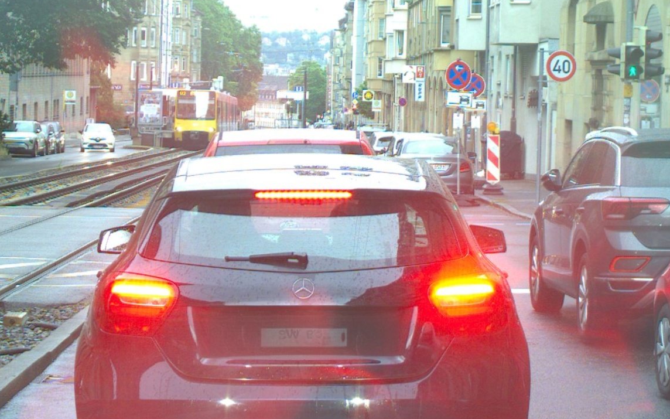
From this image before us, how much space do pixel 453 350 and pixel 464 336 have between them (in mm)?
65

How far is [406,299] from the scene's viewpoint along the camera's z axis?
24.3ft

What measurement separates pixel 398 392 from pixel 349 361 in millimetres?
222

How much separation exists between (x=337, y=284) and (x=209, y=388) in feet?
2.00

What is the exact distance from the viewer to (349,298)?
292 inches

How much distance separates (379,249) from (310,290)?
0.98 feet

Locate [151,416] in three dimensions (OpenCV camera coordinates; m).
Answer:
(-0.67, 0.75, 7.40)

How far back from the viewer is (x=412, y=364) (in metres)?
7.42

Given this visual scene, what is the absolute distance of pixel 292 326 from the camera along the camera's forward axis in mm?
7393

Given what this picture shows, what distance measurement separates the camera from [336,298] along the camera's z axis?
7.44 metres

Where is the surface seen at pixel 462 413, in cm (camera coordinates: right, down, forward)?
(47, 74, 739)

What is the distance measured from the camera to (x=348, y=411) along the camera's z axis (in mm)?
7371

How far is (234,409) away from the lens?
7343 mm

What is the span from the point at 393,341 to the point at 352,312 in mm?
187

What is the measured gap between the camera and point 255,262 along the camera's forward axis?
24.4 ft

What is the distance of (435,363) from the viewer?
24.3ft

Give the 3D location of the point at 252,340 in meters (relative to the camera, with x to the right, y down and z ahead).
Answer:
(-0.30, 0.48, 7.43)

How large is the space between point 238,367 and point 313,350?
0.94ft
